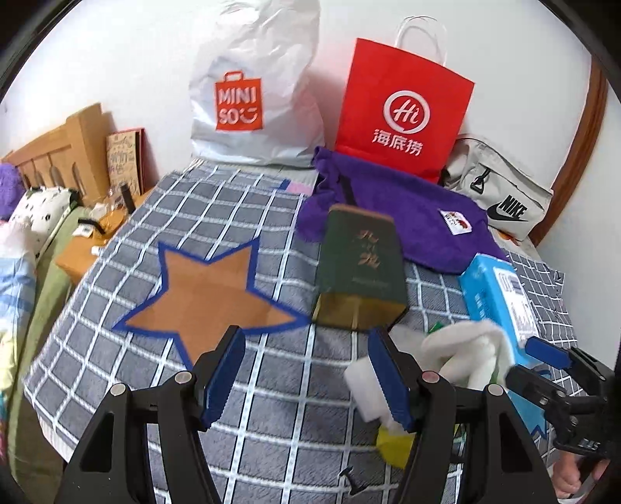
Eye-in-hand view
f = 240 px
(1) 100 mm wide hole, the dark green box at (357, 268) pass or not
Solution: yes
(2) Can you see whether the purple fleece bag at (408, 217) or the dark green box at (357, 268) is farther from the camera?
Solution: the purple fleece bag
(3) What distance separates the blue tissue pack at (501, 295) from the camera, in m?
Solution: 0.212 m
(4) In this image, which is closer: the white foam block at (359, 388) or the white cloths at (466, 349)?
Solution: the white cloths
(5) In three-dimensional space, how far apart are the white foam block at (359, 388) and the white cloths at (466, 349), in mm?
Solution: 86 mm
